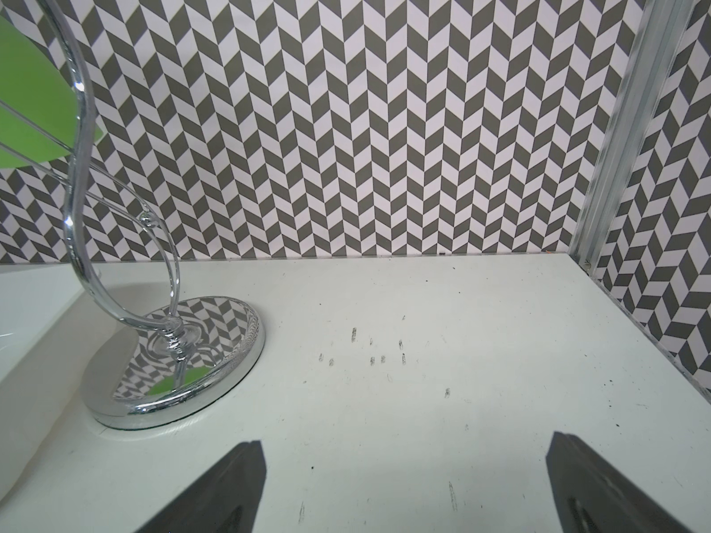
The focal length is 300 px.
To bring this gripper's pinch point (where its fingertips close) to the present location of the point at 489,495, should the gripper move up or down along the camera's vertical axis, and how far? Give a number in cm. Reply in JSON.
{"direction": "down", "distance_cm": 8.8}

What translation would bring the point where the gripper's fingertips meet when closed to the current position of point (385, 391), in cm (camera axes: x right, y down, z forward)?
(1.2, 5.0, 17.0)

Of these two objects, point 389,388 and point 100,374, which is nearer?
point 389,388

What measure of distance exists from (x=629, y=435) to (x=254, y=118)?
0.517 meters

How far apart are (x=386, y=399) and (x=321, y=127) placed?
34.2 centimetres

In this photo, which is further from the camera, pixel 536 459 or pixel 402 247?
pixel 402 247

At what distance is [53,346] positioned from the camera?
10.42 inches

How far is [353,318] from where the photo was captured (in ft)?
1.140

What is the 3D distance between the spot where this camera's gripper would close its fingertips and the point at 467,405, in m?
0.178

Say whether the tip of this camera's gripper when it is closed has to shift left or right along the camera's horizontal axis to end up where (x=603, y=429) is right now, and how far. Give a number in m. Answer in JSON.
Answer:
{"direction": "right", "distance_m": 0.180}

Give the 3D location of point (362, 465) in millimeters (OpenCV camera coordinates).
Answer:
(6, 135, 211)

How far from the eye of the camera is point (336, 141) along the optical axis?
0.430m

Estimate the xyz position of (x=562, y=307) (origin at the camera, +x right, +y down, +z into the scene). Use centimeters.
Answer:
(25.2, 4.6, 33.6)

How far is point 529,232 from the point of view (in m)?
0.445

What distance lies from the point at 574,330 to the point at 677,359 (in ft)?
0.382

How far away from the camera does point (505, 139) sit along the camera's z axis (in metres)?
0.398

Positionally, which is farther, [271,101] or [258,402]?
[271,101]

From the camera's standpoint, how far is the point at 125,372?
0.936ft

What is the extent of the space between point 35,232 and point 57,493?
47.8 centimetres

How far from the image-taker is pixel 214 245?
1.707 ft

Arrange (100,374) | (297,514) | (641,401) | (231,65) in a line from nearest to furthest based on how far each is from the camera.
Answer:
(297,514), (641,401), (100,374), (231,65)

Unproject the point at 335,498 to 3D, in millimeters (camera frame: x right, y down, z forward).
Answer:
(-13, 145, 195)

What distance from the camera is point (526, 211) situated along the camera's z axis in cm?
43.4

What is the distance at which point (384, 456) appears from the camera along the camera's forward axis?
0.214 m

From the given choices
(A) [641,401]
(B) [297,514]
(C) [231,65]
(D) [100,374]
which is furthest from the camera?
(C) [231,65]

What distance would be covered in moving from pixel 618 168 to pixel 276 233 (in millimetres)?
500

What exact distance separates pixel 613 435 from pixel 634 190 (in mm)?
307
